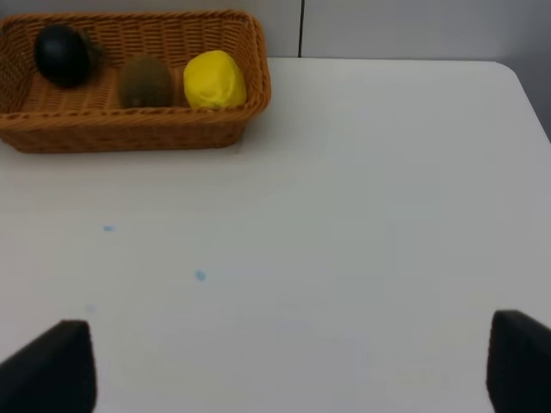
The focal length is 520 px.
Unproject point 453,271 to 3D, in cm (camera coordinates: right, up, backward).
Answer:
(15.4, -5.3, -45.3)

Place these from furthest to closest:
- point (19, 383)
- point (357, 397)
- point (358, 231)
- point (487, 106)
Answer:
point (487, 106) > point (358, 231) > point (357, 397) > point (19, 383)

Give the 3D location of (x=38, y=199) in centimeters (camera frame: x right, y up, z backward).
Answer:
(-22.1, 1.0, -48.8)

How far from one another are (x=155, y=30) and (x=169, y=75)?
0.278 feet

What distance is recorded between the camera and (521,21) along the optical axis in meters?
0.624

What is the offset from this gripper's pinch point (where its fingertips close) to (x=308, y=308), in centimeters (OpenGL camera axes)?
(2.2, -4.9, -30.4)

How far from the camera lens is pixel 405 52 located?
656 millimetres

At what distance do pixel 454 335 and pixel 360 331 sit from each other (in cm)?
7.4

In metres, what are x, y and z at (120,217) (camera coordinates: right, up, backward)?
(-0.143, -0.006, -0.478)

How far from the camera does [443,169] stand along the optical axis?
536mm

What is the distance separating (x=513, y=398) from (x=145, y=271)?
1.209 ft

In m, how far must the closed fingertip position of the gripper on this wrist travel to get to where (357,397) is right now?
0.284

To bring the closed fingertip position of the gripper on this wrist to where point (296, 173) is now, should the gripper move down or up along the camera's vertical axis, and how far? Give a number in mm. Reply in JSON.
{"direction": "up", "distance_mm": 68}

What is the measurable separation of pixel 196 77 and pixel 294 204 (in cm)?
15.9

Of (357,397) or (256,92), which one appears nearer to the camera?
(357,397)

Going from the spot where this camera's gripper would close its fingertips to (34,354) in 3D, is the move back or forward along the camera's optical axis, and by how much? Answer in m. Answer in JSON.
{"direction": "back", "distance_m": 0.022}

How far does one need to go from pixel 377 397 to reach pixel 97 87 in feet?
1.474

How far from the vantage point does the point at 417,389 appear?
0.383m

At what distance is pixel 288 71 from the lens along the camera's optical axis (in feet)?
2.093

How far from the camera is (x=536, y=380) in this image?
9.9 cm

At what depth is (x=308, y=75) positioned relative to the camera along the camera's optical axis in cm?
63.4

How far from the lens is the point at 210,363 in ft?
1.280

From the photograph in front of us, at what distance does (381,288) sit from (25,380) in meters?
0.374

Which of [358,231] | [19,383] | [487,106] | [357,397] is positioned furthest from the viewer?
[487,106]

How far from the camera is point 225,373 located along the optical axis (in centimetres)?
38.5

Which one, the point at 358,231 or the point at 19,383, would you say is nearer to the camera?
the point at 19,383

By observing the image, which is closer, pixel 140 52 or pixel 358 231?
pixel 358 231
